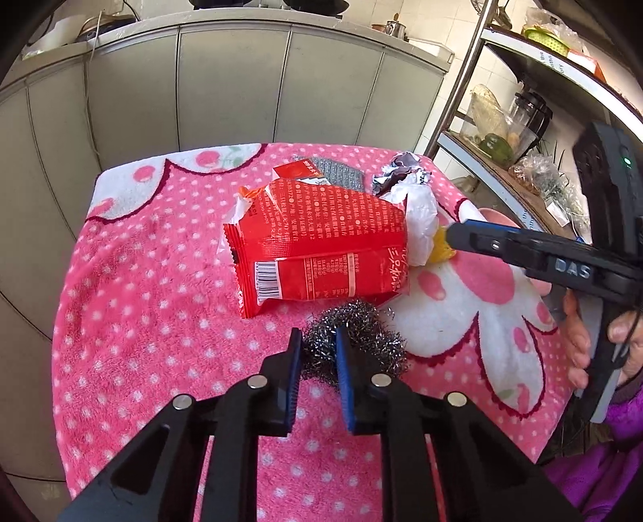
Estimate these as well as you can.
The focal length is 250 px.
- What's the grasp width for the red wrapper at (x=304, y=241) in mm?
= 68
- What size is the red wrapper at (x=304, y=241) along its longest edge in mm?
= 112
- Give an estimate of the distance between the pink dotted cloth at (x=150, y=327) and the red wrapper at (x=304, y=241). Use mm.
= 118
